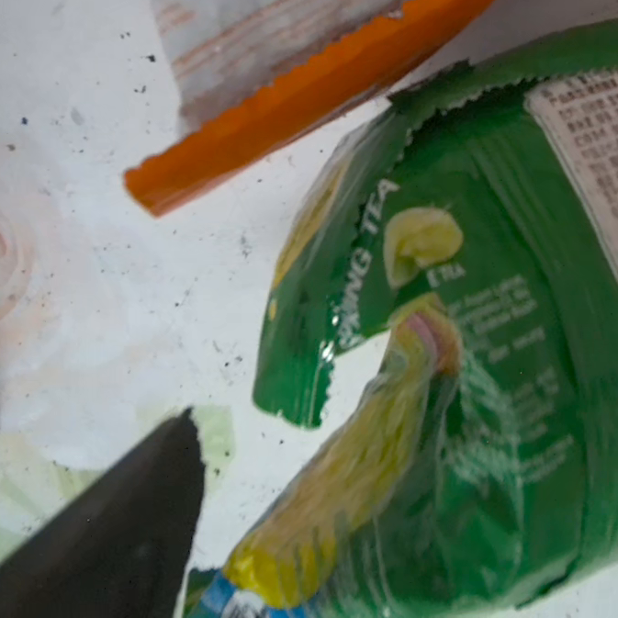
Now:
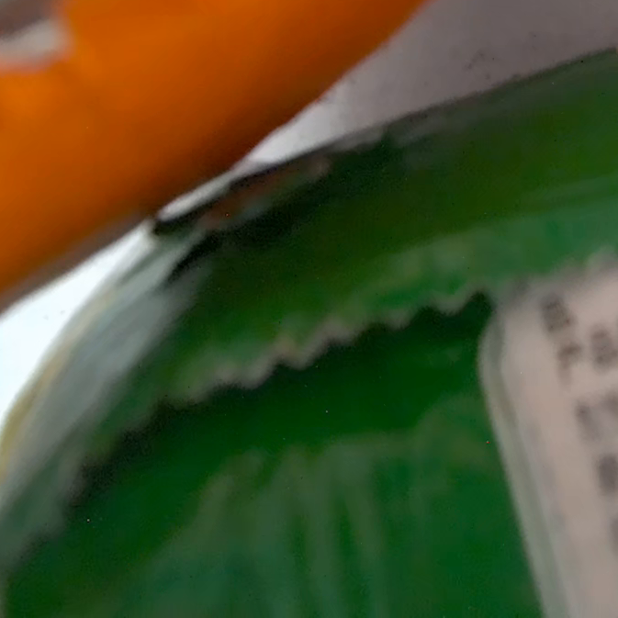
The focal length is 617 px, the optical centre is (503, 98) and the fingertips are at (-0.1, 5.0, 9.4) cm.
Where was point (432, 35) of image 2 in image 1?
[463, 41]
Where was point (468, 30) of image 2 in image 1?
[483, 35]
